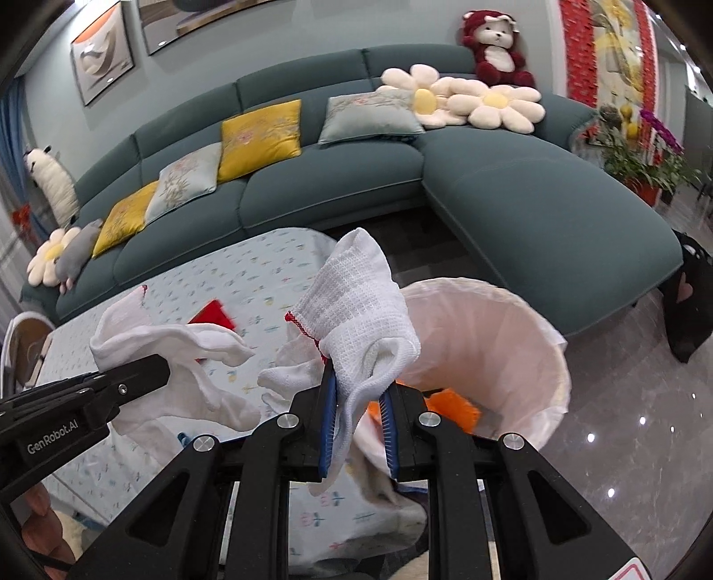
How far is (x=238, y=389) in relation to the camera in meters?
0.315

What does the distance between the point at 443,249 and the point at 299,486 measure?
1.040 metres

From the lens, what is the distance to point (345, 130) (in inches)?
38.26

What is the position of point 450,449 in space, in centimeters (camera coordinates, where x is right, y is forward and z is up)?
(2.4, 6.3, -4.0)

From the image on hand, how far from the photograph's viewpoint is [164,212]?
970mm

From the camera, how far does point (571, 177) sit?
23.76 inches

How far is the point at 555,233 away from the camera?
478mm

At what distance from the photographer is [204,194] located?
3.214 ft

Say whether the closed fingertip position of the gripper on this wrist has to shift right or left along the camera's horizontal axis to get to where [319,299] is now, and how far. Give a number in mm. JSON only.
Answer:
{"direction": "left", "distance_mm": 19}

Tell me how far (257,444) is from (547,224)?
660 mm

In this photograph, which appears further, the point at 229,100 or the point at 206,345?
the point at 229,100

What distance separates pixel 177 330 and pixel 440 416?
0.123 metres

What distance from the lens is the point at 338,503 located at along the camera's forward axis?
210mm

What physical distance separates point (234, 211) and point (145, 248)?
1.431 feet

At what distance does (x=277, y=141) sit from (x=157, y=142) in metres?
0.869

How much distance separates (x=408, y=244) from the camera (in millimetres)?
1160

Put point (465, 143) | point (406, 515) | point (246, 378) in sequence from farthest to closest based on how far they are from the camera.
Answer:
point (465, 143) → point (246, 378) → point (406, 515)

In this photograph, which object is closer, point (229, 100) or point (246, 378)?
point (246, 378)

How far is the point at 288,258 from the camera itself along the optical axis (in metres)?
0.484

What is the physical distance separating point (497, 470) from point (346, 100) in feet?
4.489

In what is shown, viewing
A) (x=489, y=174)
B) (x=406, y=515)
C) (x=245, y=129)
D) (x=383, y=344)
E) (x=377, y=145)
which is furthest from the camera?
(x=245, y=129)

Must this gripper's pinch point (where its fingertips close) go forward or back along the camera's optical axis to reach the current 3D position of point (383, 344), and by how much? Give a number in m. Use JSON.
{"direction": "back", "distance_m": 0.024}

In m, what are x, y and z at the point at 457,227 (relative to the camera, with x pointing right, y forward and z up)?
(0.278, 0.721, 0.203)

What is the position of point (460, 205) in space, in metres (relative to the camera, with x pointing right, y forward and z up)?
(0.279, 0.693, 0.259)

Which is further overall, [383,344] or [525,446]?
[383,344]

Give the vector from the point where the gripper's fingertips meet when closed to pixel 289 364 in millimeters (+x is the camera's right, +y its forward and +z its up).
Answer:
(-35, 4, 4)

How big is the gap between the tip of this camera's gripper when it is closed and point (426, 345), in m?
0.296
